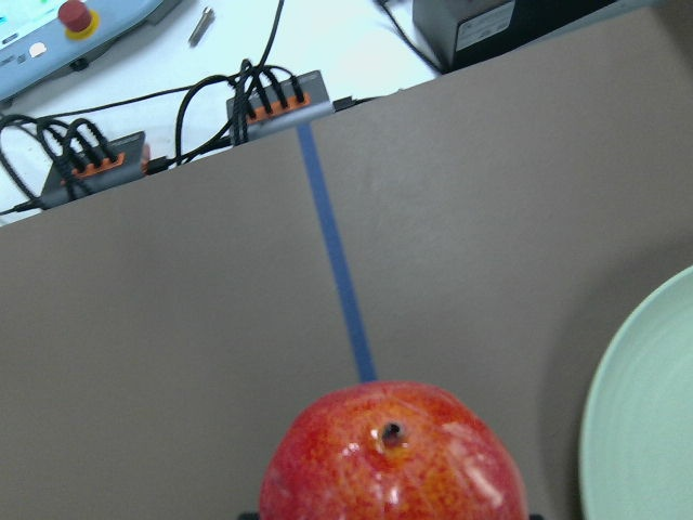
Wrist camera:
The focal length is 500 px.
Q: Is it the case that the spot at x=162, y=142 is closer to the camera than the spot at x=691, y=52?
A: no
Q: The spot at x=644, y=125 closer than 700 millimeters to the lens?
A: yes
Q: Estimate how far from the lens the spot at x=35, y=218 is. [mm]
A: That's 345 millimeters.
Q: What's the z-distance of the spot at x=661, y=296 from the camera (mm)?
A: Around 265 millimeters.
Q: How far is the spot at x=283, y=117 from me, looking through this camera (mm)?
A: The camera is 391 millimeters from the spot at x=283, y=117.
